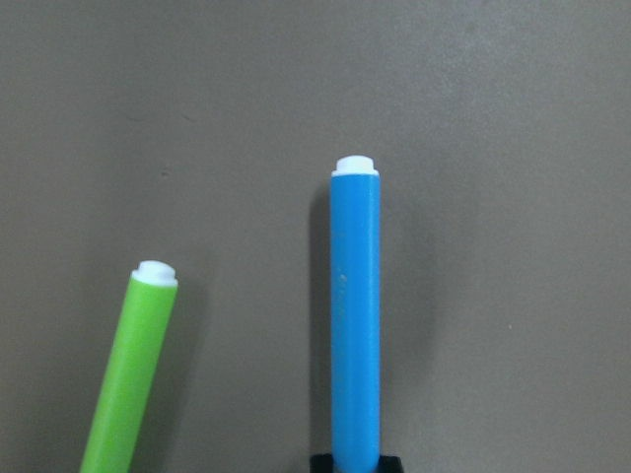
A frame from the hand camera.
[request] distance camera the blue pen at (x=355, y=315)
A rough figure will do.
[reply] 16 centimeters.
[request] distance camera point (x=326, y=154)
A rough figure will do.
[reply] 19 centimeters.
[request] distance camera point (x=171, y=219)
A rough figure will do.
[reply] 18 centimeters.
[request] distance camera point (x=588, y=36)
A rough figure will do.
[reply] 19 centimeters.
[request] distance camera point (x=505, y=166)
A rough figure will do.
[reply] 19 centimeters.
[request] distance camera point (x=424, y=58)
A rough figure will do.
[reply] 19 centimeters.
